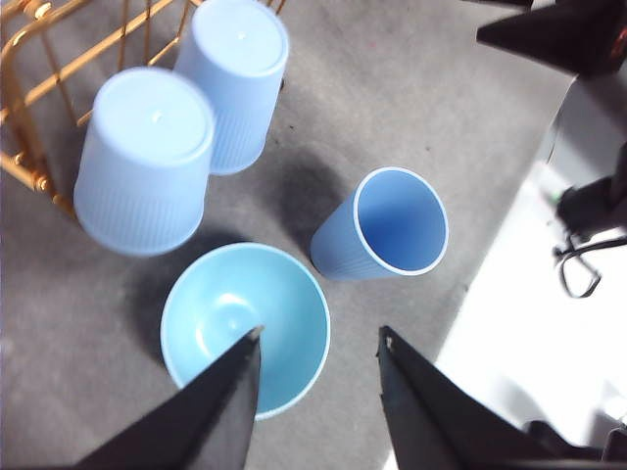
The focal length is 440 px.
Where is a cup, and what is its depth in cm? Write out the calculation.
Pixel: (384, 228)
Edge pixels: (319, 227), (447, 218)
Size in pixels = sqrt((447 - 319)^2 + (227 - 218)^2) = 128 px
True size ≈ 10.8 cm
Distance = focal length * true size / size in pixels = 440 * 10.8 / 128 = 37.1 cm
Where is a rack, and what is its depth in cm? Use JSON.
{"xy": [39, 109], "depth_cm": 34.7}
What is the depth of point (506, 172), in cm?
55.2
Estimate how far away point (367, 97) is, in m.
0.493
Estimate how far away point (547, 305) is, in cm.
51.9
